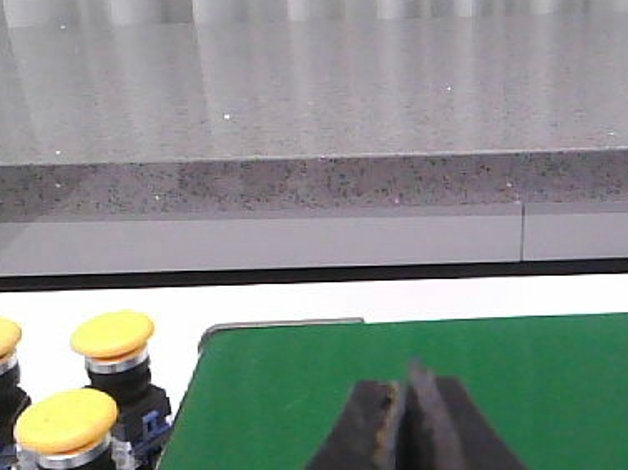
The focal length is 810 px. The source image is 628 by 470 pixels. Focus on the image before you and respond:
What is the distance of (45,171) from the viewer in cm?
58.2

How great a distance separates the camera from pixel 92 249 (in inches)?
24.08

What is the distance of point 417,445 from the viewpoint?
4.41 inches

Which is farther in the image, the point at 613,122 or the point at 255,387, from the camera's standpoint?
the point at 613,122

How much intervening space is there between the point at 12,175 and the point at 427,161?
28.3 cm

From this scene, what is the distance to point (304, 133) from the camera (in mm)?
599

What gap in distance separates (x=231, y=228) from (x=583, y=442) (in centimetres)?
34.3

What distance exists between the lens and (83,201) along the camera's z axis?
0.591m

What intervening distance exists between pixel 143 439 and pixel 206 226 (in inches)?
8.22

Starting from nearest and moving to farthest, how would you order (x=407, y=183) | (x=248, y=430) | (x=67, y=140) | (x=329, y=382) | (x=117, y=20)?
(x=248, y=430) → (x=329, y=382) → (x=407, y=183) → (x=67, y=140) → (x=117, y=20)

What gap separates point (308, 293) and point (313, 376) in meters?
0.220

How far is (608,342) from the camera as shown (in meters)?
0.360

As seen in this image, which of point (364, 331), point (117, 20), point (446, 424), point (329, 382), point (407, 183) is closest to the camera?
point (446, 424)

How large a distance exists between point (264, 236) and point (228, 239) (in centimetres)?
2.7

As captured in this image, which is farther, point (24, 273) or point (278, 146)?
point (24, 273)

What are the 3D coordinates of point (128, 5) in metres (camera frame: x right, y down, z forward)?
(-0.217, -0.271, 1.004)

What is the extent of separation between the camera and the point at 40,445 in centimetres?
32.7

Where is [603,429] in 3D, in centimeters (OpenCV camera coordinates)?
(11.1, 7.5, 30.4)

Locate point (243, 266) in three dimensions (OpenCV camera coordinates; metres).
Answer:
(-0.051, 0.023, 0.607)

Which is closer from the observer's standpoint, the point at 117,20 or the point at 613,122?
the point at 613,122

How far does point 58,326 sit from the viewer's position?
0.564 metres

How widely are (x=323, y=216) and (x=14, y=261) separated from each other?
0.229 m

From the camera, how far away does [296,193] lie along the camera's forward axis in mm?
570
